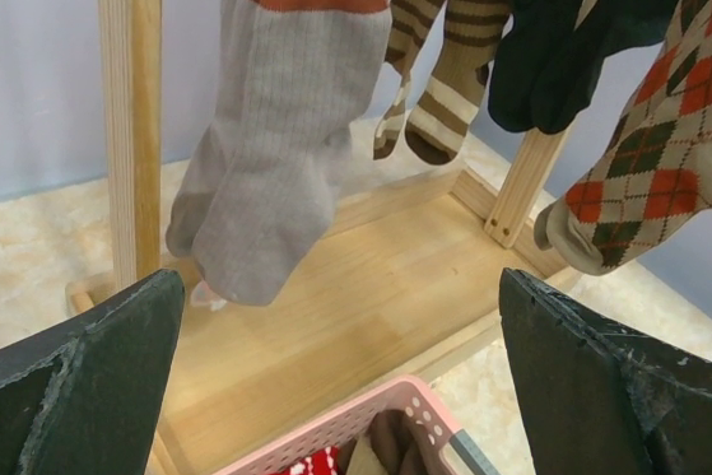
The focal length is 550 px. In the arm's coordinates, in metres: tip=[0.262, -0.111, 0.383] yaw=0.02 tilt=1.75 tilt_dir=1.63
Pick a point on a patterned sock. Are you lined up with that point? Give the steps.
Patterned sock: at (702, 157)
Spot straight below the gripper: below the image
Error right in the image ~ 0.242 m
Error up in the image ~ 0.187 m
Image right, in the arm's axes = (cos(yaw), sin(yaw)) = (cos(0.02), sin(0.02)) = (1.000, 0.020)
Image up, in the arm's axes = (-sin(yaw), cos(yaw)) = (-0.020, 1.000)
Move = error right * image right + error up * image up = 0.242 * (1.000, 0.020) + 0.187 * (-0.020, 1.000) = (0.238, 0.192) m
New position = tip + move = (0.262, -0.111) + (0.238, 0.192) = (0.500, 0.081) m
Distance to move = sqrt(0.238**2 + 0.192**2) = 0.306 m
Lined up (within 0.02 m)? 0.306 >= 0.02, so no
